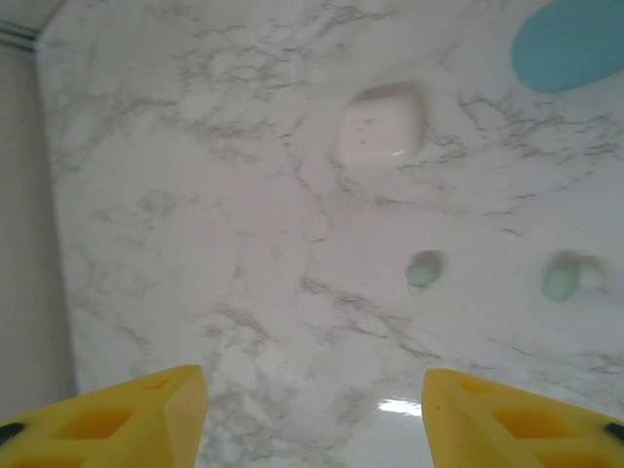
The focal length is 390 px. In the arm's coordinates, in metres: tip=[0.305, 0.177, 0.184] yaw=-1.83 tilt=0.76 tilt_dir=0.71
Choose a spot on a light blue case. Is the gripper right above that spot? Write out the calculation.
Light blue case: pixel (568, 46)
Where the gripper would land: (495, 284)
Gap right in the picture ≈ 0.035 m
Gap up in the picture ≈ 0.120 m
Picture right, in the arm's axes = (cos(yaw), sin(yaw)) = (cos(-1.83), sin(-1.83)) = (-0.256, -0.967)
Picture up, in the arm's axes = (-sin(yaw), cos(yaw)) = (0.967, -0.256)
Move = gap right × picture right + gap up × picture up = 0.035 × (-0.256, -0.967) + 0.120 × (0.967, -0.256) = (0.107, -0.065) m
Goal = tip + move = (0.305, 0.177) + (0.107, -0.065) = (0.412, 0.112) m
Length of the move = √(0.107² + (-0.065)²) = 0.125 m
Lined up (within 0.02 m)? 0.125 ≥ 0.02, so no
